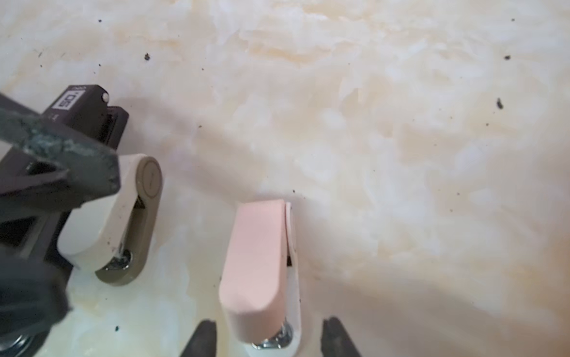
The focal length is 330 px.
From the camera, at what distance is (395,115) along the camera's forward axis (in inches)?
7.88

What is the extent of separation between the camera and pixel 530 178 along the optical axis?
0.568 feet

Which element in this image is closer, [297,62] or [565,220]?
[565,220]

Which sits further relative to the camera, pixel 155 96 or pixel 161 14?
pixel 161 14

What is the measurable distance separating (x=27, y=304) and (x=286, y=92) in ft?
0.601

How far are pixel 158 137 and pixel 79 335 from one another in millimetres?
115

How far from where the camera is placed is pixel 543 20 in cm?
21.7

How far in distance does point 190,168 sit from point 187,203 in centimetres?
2.3

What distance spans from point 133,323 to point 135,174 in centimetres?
7.1

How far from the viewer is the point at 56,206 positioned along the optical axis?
10.2 cm

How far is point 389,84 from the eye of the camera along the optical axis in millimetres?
211

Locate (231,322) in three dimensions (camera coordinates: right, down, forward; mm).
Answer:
(-18, 45, 113)

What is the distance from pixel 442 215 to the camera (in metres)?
0.170

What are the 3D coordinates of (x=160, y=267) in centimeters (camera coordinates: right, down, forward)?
(-6.9, 4.5, 17.8)

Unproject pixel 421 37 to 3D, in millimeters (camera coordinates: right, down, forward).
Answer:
(94, -92, 225)

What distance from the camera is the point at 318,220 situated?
177 millimetres

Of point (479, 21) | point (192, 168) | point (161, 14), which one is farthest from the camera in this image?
point (161, 14)

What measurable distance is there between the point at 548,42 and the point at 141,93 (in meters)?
0.277

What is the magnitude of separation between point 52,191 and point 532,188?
20.9cm

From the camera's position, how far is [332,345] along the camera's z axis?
0.275 ft

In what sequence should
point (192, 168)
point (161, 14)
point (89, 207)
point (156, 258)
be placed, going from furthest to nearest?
1. point (161, 14)
2. point (192, 168)
3. point (156, 258)
4. point (89, 207)

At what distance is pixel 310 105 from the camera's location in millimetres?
212
